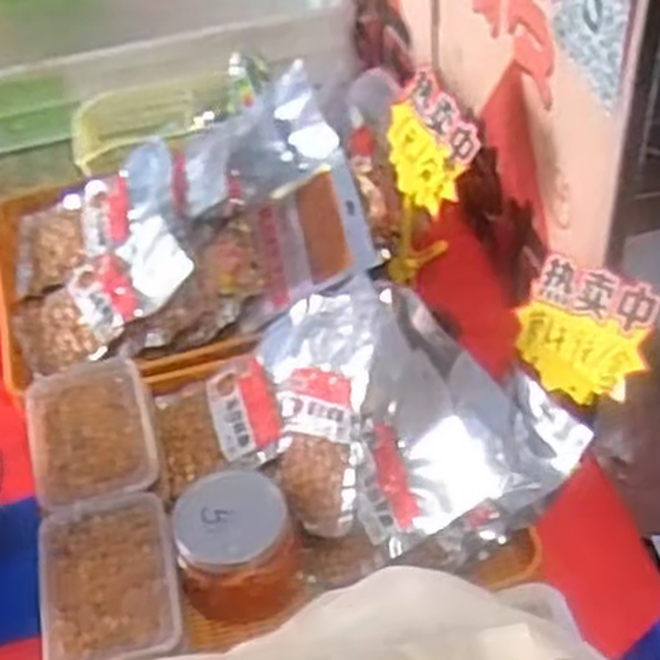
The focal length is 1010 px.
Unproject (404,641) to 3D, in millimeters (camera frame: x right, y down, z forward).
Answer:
(57, 239, 762)

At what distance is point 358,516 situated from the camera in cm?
89.2

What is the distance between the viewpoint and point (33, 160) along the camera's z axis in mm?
1475

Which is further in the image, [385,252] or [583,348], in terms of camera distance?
[385,252]

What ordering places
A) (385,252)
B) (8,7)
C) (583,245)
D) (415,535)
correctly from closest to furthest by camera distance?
(415,535), (583,245), (385,252), (8,7)

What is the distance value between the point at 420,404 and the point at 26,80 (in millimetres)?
826

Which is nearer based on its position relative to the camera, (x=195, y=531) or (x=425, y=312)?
(x=195, y=531)

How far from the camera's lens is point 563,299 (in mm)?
886

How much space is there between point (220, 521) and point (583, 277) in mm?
385

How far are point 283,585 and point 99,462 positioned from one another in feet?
0.857

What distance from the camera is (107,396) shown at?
1086 millimetres

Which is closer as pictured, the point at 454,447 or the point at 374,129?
the point at 454,447

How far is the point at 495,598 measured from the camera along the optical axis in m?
0.777

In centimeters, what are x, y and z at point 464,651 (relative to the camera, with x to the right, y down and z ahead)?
(10.1, 24.3, 74.7)

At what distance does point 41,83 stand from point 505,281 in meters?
0.703

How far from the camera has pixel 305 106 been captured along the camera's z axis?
4.273 ft

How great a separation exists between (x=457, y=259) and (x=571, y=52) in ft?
1.355

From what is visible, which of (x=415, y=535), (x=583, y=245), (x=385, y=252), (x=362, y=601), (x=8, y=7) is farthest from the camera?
(x=8, y=7)

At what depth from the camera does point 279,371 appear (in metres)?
1.062

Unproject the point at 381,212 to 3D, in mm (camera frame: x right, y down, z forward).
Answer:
(61, -136, 1197)

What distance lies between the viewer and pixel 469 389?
932 mm

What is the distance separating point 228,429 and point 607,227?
0.419 metres

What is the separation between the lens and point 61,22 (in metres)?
1.542
